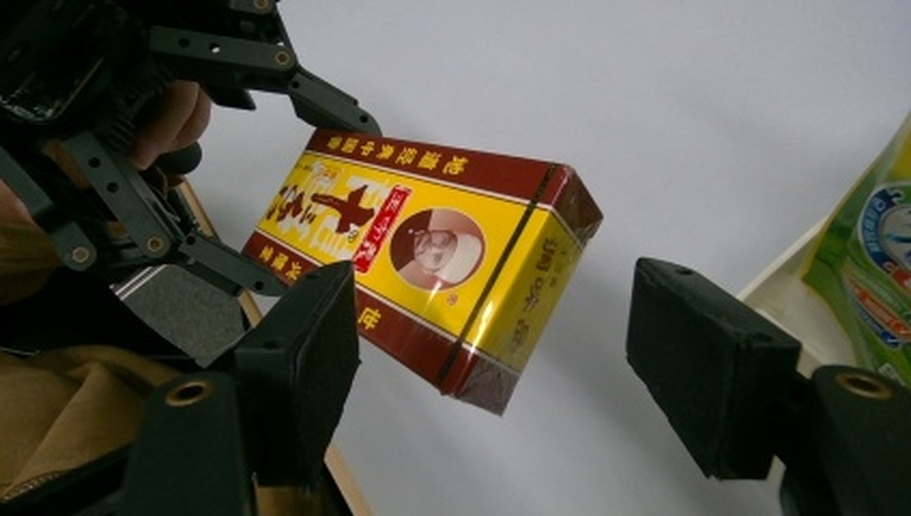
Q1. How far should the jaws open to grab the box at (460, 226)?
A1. 2 in

